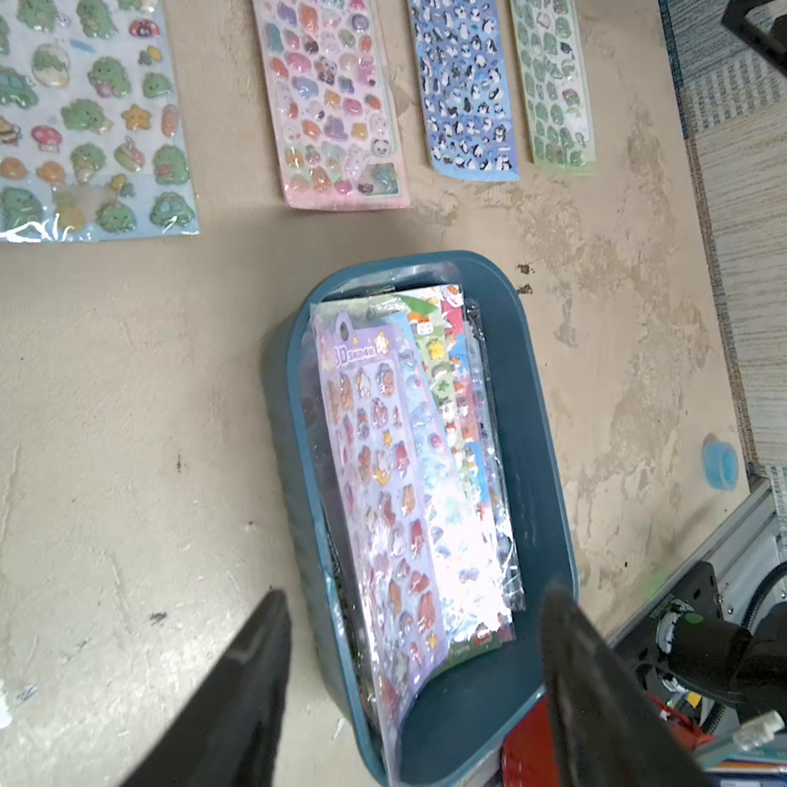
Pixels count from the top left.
Question: Gripper needs to go left or right to reach the teal storage box near (x=534, y=386)?
Answer: right

Question: What's the approach distance from the fingertips to the teal storage box near (x=534, y=386) in mm? Leave out the unit.
Answer: 209

